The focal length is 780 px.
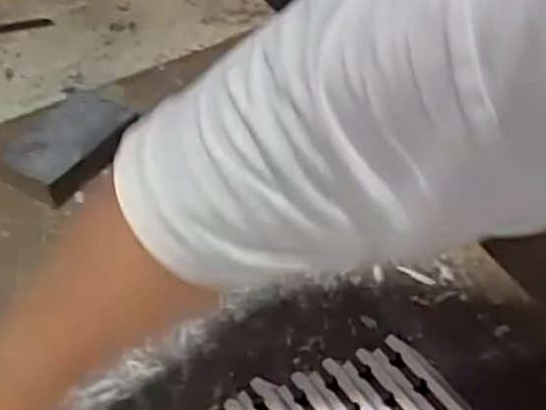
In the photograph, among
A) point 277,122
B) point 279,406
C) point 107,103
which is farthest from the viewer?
point 107,103

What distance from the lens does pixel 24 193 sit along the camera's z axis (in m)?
0.596

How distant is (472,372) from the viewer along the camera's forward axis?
461 mm

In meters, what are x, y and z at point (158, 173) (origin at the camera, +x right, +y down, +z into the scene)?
(-0.046, -0.013, 0.308)

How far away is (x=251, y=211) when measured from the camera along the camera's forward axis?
1.005ft

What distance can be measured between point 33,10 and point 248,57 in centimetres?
66.3

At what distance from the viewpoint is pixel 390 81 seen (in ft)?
0.850

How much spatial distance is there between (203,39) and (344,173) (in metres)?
0.513

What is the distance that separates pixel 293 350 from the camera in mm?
480

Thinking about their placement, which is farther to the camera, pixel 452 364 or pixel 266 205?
pixel 452 364

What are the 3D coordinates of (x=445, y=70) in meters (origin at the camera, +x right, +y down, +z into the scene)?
(0.054, -0.042, 0.244)

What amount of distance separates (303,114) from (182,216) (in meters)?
0.065

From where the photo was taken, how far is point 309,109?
0.281m

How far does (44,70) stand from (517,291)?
511mm

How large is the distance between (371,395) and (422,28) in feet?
0.748

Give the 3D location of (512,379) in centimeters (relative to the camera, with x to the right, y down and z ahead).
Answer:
(13.8, 10.0, 45.4)

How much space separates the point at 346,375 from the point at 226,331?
3.75 inches

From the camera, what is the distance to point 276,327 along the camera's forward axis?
488mm

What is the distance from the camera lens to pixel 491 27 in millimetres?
223

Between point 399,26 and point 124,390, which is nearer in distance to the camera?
point 399,26

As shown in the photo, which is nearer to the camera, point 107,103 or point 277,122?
point 277,122

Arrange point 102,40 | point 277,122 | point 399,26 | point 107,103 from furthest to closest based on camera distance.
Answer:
point 102,40 → point 107,103 → point 277,122 → point 399,26

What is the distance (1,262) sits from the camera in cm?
55.2
